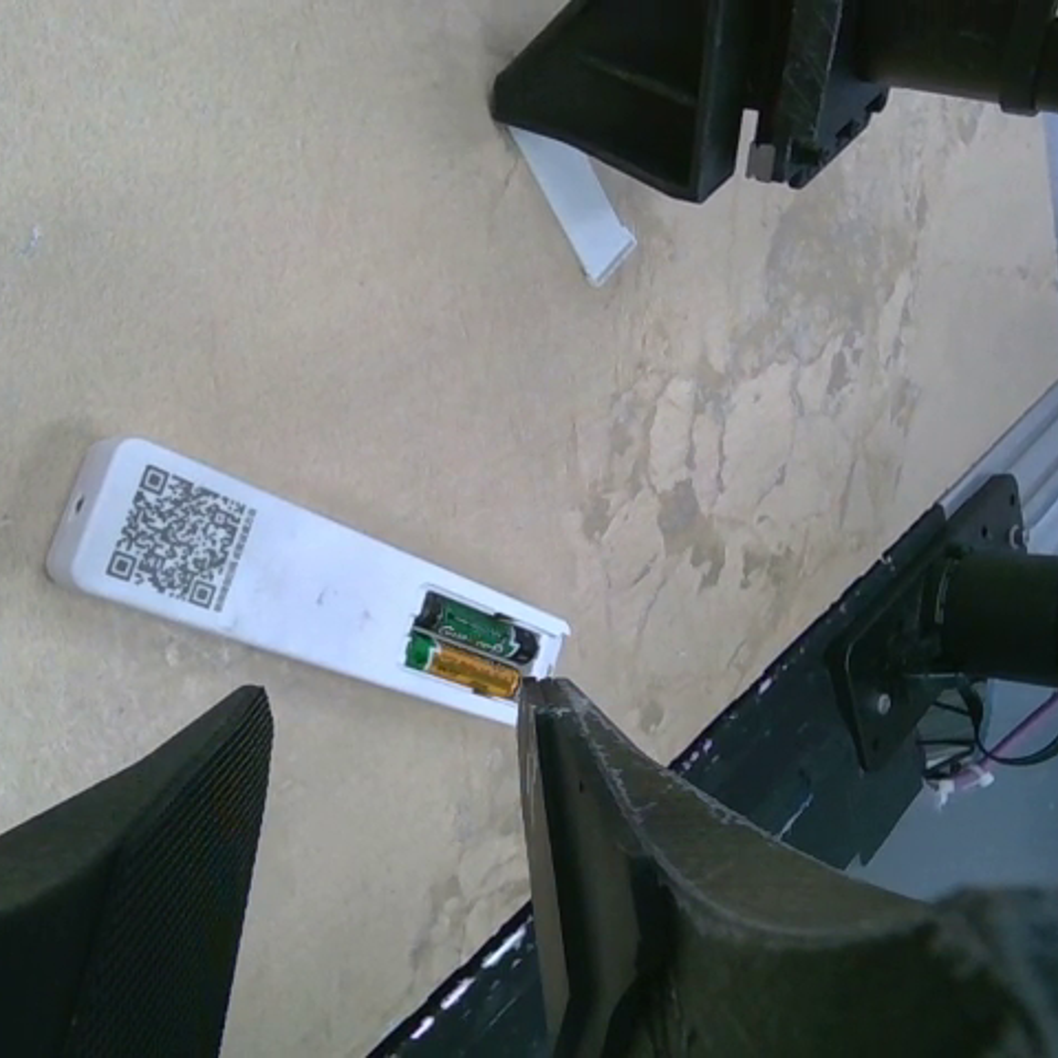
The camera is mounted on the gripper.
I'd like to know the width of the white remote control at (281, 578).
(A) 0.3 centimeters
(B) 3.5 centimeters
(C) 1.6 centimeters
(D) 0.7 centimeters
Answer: (B) 3.5 centimeters
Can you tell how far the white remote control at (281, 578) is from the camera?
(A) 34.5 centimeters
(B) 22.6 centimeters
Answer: (B) 22.6 centimeters
